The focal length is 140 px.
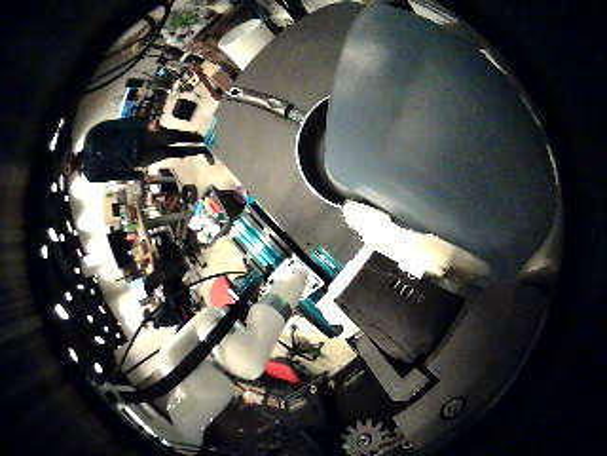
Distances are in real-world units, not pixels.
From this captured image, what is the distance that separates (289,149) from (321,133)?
0.085 metres

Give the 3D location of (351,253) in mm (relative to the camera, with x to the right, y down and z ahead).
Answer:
(112, 63, 312)

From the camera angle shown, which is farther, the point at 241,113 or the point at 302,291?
the point at 302,291

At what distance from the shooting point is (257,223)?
1.703 feet

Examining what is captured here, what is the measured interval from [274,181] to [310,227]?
142 mm

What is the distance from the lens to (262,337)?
27.3cm

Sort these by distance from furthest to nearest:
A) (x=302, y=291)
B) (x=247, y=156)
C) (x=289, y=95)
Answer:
(x=302, y=291) > (x=247, y=156) > (x=289, y=95)

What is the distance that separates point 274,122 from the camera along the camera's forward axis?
1.035 feet

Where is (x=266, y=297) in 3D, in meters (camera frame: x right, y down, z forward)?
(-0.098, 0.202, 0.378)

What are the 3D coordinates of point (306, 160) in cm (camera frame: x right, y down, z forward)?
(0.9, -11.7, 25.2)

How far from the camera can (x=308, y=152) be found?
0.262m

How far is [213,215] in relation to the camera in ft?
4.748

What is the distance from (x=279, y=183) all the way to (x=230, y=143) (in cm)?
21.8

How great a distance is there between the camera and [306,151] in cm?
25.4

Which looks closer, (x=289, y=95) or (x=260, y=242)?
(x=289, y=95)

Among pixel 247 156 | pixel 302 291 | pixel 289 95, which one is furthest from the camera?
pixel 302 291

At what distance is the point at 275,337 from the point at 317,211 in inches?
12.44

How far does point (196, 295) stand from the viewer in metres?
3.437

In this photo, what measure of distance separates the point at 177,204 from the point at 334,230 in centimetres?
321.0

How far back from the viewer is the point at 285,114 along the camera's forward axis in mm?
213

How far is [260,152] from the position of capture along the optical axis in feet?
1.132

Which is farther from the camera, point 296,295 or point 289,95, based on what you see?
point 296,295

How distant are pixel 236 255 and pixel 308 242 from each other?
2180 millimetres
